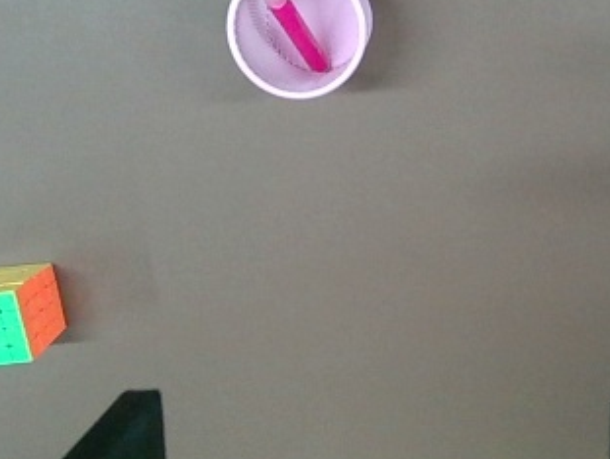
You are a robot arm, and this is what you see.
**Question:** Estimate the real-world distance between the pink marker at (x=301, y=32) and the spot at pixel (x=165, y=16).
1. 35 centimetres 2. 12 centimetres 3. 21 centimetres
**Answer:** 2.

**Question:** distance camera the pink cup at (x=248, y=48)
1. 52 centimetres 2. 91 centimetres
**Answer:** 1.

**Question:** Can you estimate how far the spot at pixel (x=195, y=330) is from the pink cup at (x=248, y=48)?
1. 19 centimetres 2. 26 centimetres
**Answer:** 2.

